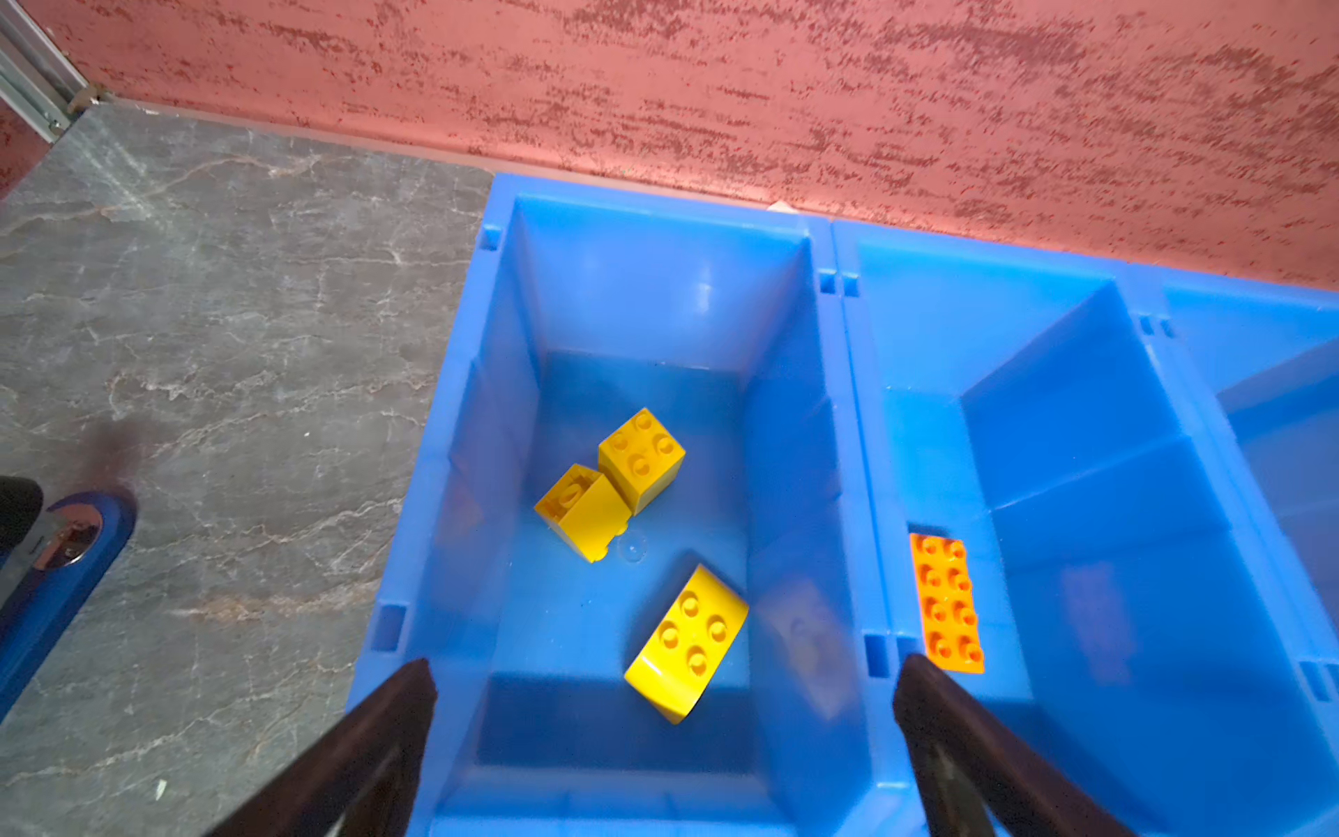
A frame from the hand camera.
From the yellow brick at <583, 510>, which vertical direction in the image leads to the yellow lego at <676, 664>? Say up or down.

down

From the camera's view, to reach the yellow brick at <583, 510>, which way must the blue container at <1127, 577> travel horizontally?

left

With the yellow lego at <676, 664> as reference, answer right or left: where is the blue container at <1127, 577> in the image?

right

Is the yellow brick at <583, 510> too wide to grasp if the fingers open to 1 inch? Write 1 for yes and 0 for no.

1

